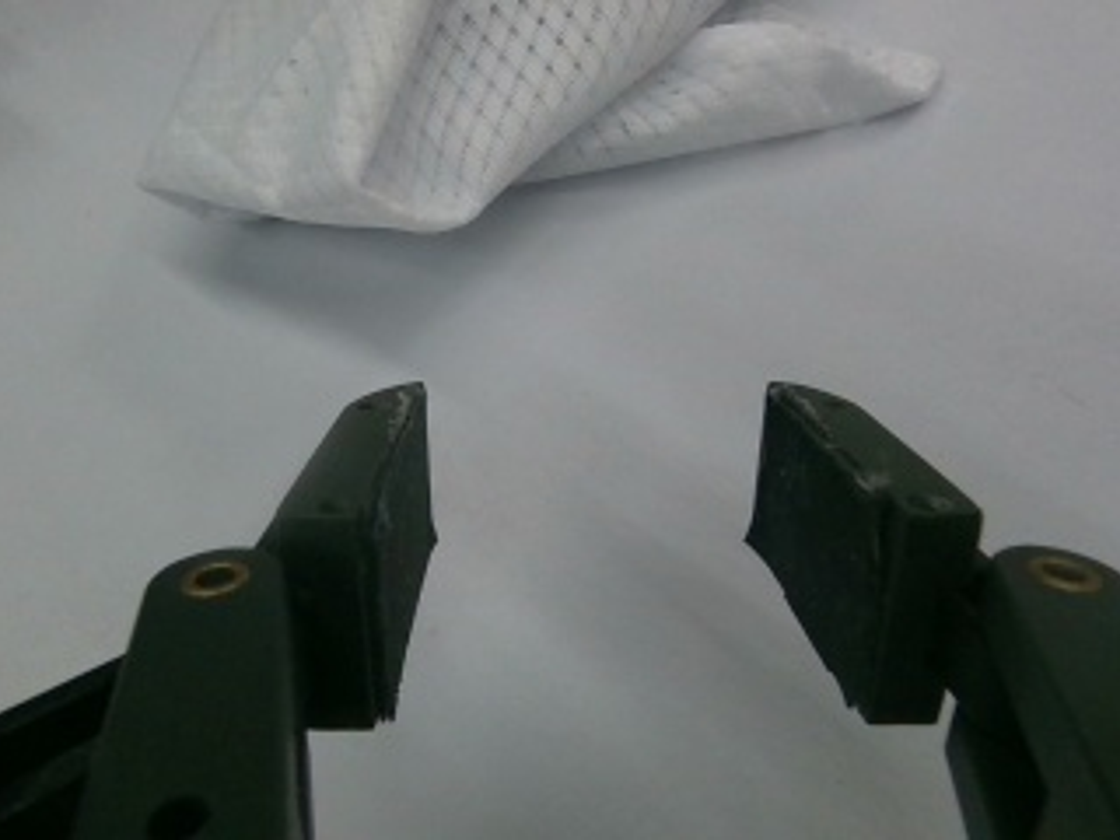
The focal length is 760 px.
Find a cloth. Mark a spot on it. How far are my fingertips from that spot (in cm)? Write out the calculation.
Where the fingertips would meet: pixel (611, 463), depth ≈ 11.2 cm
Cloth: pixel (495, 106), depth ≈ 16.5 cm
Ahead = object depth - fingertip depth = 16.5 - 11.2 = 5.3 cm
Right of the fingertips ≈ -2.1 cm
Down from the fingertips ≈ -7.4 cm
Distance = √(ahead² + right² + down²) = √(5.3² + (-2.1)² + (-7.4)²) = 9.3 cm
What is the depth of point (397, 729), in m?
0.14
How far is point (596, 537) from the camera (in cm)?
15.0
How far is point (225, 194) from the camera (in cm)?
16.6
